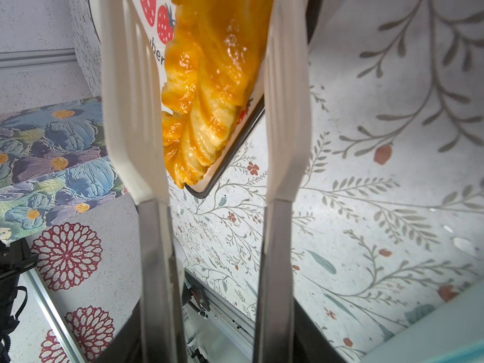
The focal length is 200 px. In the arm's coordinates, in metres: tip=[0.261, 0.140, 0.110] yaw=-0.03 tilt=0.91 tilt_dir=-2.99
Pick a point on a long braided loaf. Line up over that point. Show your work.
Long braided loaf: pixel (208, 94)
Where the gripper would land: (326, 199)
Error right in the picture ≈ -0.079 m
Error up in the picture ≈ 0.060 m
Picture right, in the arm's axes = (cos(yaw), sin(yaw)) = (cos(-0.03), sin(-0.03)) = (1.000, -0.030)
Picture up, in the arm's axes = (-sin(yaw), cos(yaw)) = (0.030, 1.000)
Move = error right * picture right + error up * picture up = -0.079 * (1.000, -0.030) + 0.060 * (0.030, 1.000) = (-0.077, 0.062) m
New position = tip + move = (0.261, 0.140) + (-0.077, 0.062) = (0.184, 0.202) m
Length of the move = sqrt((-0.077)^2 + 0.062^2) = 0.099 m
Lined up before moving (within 0.02 m)? 0.099 >= 0.02, so no
